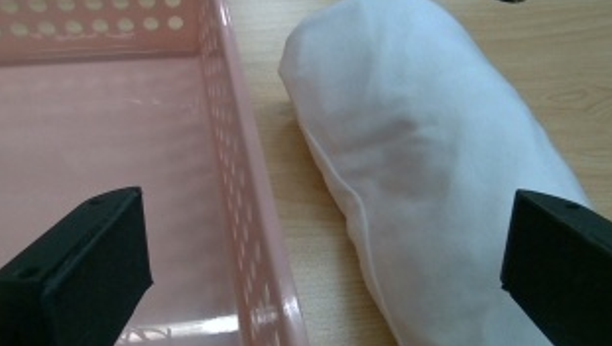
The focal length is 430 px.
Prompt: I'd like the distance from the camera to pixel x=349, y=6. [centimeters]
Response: About 21.7 centimeters.

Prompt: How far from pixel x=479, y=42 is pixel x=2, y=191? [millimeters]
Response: About 336 millimeters.

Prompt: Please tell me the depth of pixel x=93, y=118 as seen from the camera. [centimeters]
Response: About 24.4 centimeters.

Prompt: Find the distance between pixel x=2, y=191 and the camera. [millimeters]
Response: About 211 millimeters.

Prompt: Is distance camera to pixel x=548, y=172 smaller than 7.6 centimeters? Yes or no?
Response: No.

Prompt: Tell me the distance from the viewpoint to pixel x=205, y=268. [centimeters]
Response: About 20.4 centimeters.

